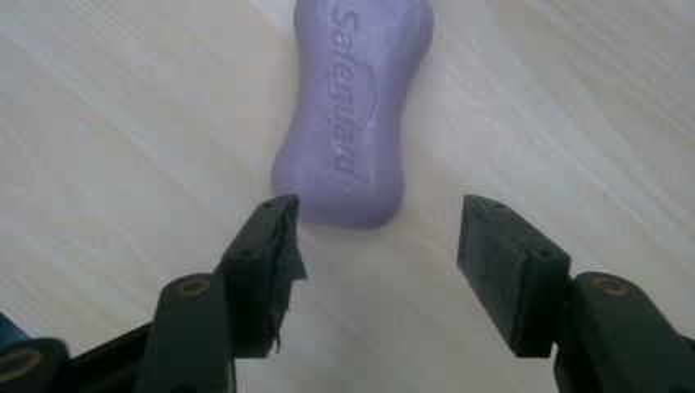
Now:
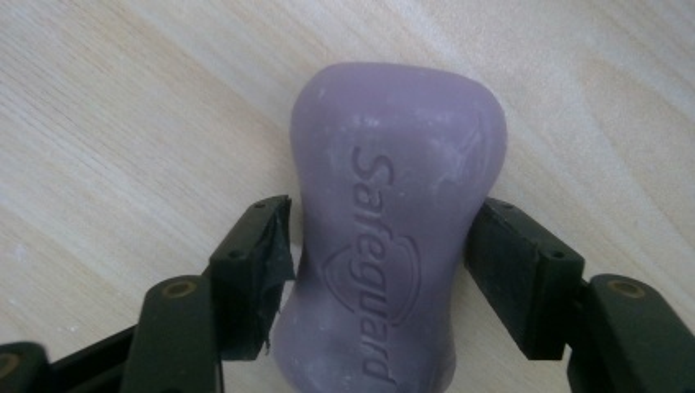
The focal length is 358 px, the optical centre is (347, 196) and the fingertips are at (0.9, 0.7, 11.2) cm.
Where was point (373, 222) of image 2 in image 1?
[344, 55]
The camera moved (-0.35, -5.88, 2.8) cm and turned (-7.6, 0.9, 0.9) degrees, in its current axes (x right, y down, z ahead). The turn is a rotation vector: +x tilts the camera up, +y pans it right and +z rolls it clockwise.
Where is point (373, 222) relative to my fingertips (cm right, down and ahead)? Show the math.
In image 1: (344, 55)
Lens distortion: small
With the camera's turn undone = (344, 55) rotated by (7.6, -0.9, -0.9) degrees = (335, -3)
Disparity in y = -3 - 222 = -225 px
Pixels from centre = -3 - 196 = -199 px
Depth = (focal length · move down - pixels from centre · move ahead) / disparity = (358 · (-5.88) - (-199) · 2.8) / (-225) = (-2105.04 - (-557.2)) / (-225) = -1547.84 / (-225) = 6.9 cm
Right of the camera = (x - centre x) · depth / focal length = (373 - 347) · 6.9 / 358 = 0.5 cm
Down from the camera = (y - centre y) · depth / focal length = (222 - 196) · 6.9 / 358 = 0.5 cm
From the fingertips = (right, down, depth) - fingertips = (0.5, 0.5, 6.9) - (0.9, 0.7, 11.2) = (-0.4, -0.2, -4.3) cm
Between the fingers? maybe
